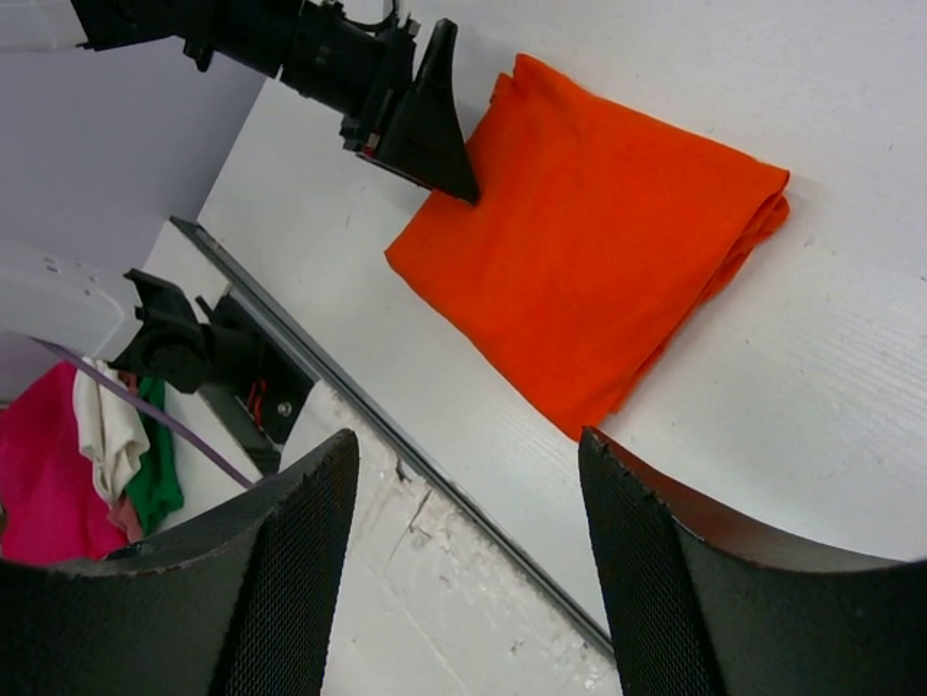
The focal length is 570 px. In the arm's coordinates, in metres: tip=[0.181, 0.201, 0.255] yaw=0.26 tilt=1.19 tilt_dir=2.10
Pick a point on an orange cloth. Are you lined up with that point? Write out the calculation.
Orange cloth: at (613, 218)
Going straight down, the gripper lands at: (696, 461)
Gap right in the picture ≈ -0.032 m
Gap up in the picture ≈ 0.157 m
Picture right, in the arm's axes = (cos(yaw), sin(yaw)) = (cos(0.26), sin(0.26)) = (0.966, 0.257)
Picture up, in the arm's axes = (-sin(yaw), cos(yaw)) = (-0.257, 0.966)
Move = gap right * picture right + gap up * picture up = -0.032 * (0.966, 0.257) + 0.157 * (-0.257, 0.966) = (-0.071, 0.143) m
New position = tip + move = (0.181, 0.201) + (-0.071, 0.143) = (0.110, 0.344) m
Distance to move = sqrt((-0.071)^2 + 0.143^2) = 0.160 m
Lined up (within 0.02 m)? 0.160 >= 0.02, so no
